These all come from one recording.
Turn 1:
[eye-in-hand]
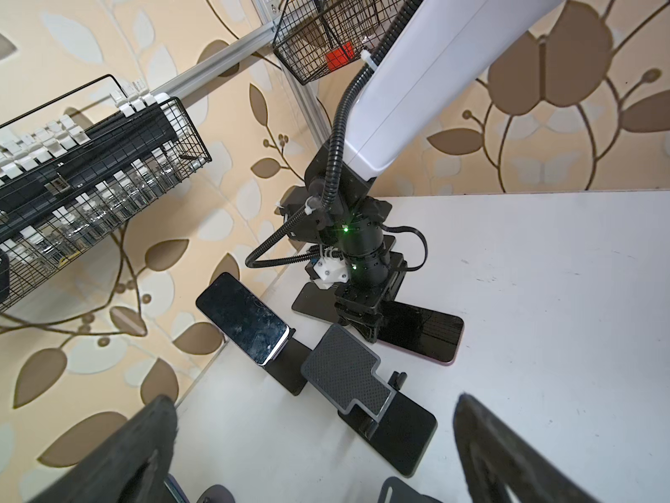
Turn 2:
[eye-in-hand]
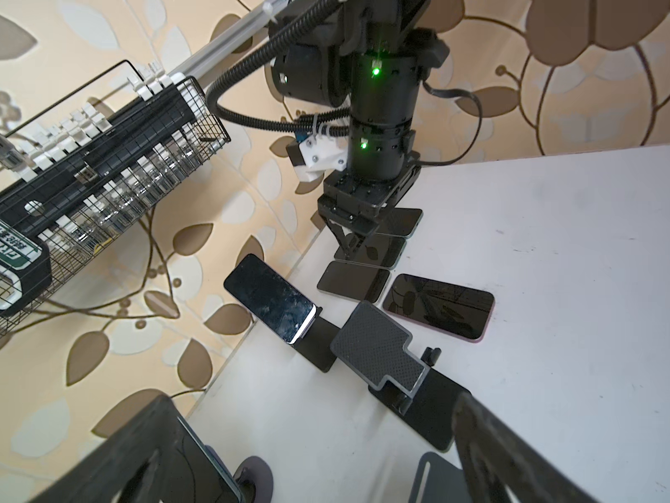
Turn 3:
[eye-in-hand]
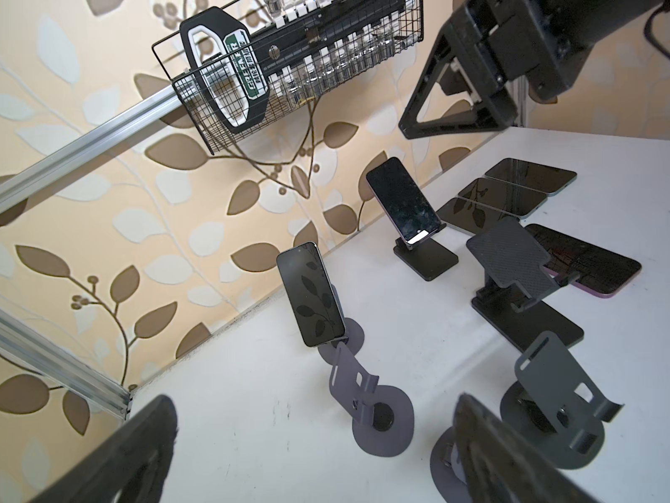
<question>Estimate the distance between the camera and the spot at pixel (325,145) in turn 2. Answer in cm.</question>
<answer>~31.3cm.</answer>
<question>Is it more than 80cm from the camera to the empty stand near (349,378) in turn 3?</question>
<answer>No.</answer>
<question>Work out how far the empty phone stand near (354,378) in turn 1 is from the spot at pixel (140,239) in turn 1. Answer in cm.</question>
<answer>~43.5cm.</answer>
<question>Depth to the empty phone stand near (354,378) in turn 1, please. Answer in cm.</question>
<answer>~30.9cm.</answer>
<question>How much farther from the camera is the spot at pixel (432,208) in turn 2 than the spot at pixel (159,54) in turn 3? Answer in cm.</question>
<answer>15.3cm.</answer>
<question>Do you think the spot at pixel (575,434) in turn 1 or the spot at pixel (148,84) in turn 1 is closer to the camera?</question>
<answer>The spot at pixel (575,434) in turn 1.</answer>
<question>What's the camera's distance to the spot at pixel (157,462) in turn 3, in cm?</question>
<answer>~8.0cm.</answer>
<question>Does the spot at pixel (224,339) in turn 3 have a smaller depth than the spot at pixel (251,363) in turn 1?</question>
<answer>No.</answer>
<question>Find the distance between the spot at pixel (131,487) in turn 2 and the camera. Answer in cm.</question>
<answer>~7.3cm.</answer>
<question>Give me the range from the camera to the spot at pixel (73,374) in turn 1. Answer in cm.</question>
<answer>~42.6cm.</answer>
